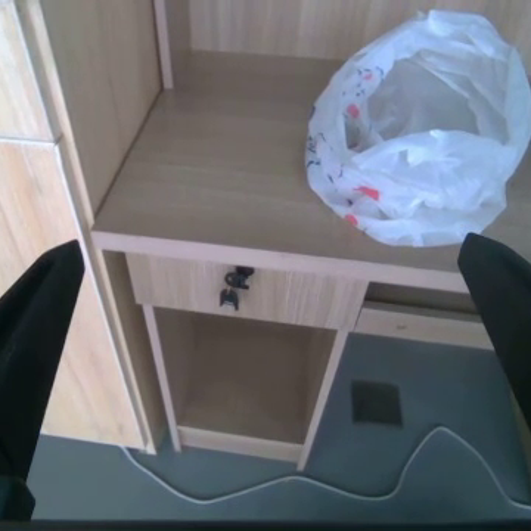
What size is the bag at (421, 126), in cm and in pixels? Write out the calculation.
Actual span ≈ 26.2 cm
Edges: (352, 57), (503, 209)
Span in the image = sqrt((503 - 352)^2 + (209 - 57)^2) = 214 px
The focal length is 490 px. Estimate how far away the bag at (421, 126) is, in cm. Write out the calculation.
Distance = focal length * actual span / span in the image = 490 * 26.2 / 214 = 60.0 cm
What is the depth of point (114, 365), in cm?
74.9
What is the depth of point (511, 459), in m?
1.053
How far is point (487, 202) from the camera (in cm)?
53.7
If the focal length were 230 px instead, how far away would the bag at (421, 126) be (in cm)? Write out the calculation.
Distance = focal length * actual span / span in the image = 230 * 26.2 / 214 = 28.2 cm
